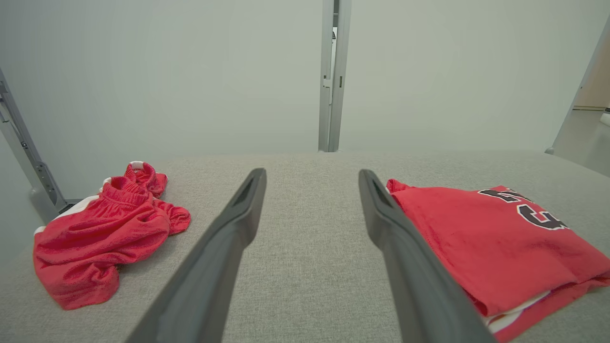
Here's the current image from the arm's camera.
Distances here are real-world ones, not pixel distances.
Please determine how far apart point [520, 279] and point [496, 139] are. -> 94.4 cm.
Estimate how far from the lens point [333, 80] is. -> 76.8 cm.
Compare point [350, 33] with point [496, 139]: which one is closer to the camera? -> Point [350, 33].
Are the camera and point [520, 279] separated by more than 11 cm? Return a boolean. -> True
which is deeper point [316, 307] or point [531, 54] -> Point [531, 54].
